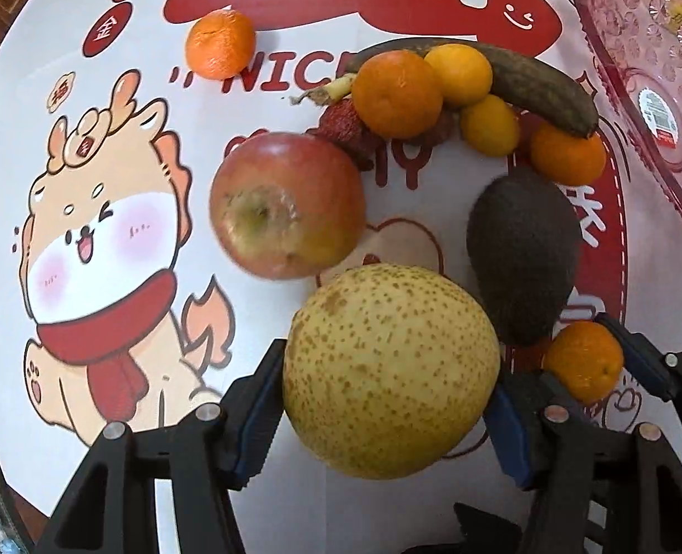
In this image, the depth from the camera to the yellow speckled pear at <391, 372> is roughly 0.074 m.
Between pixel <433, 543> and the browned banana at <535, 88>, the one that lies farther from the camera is pixel <433, 543>.
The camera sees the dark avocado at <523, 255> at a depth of 0.128 m.
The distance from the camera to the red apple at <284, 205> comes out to 0.122 m.
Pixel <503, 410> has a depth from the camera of 0.080 m.
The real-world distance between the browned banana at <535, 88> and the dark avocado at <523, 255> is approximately 0.086 m.
